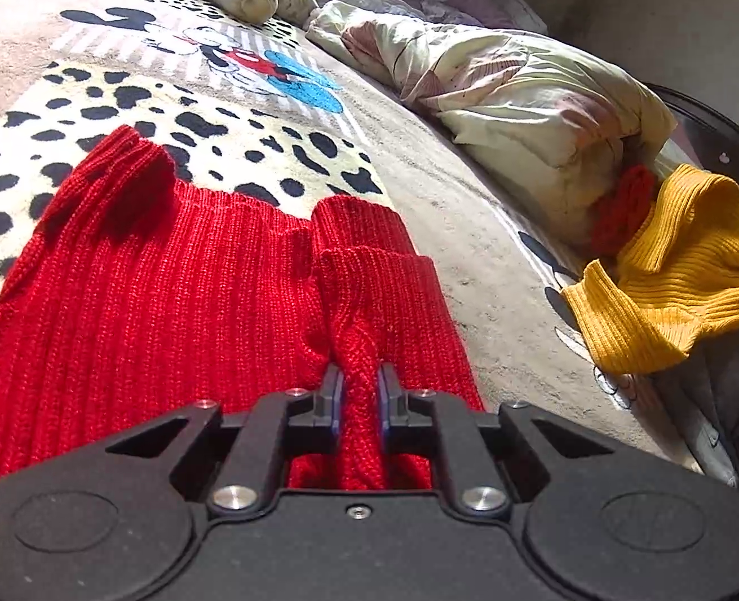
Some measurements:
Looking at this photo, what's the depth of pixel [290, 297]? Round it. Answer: It's about 8 inches away.
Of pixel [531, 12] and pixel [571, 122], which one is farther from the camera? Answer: My answer is pixel [531, 12].
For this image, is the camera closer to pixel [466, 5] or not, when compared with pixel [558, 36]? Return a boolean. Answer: true
